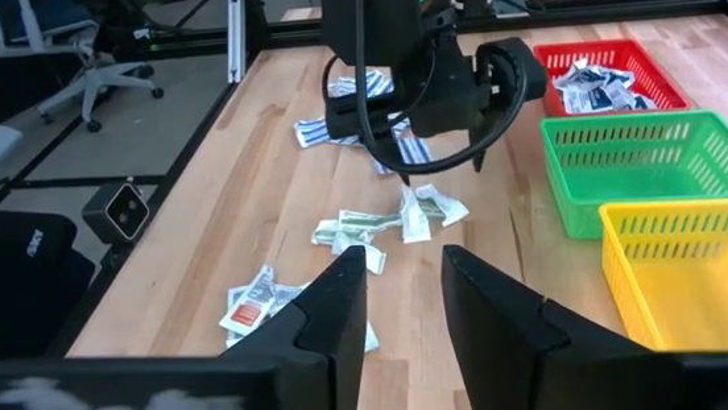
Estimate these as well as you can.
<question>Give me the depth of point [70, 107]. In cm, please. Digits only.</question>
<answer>260.4</answer>
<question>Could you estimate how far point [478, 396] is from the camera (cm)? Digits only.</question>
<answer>8.3</answer>
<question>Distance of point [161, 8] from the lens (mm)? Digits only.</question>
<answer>3515</answer>
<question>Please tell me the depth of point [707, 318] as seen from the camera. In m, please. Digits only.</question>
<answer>0.292</answer>
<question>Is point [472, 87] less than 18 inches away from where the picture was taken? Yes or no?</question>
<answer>yes</answer>
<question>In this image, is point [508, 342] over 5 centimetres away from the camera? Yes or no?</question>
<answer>yes</answer>
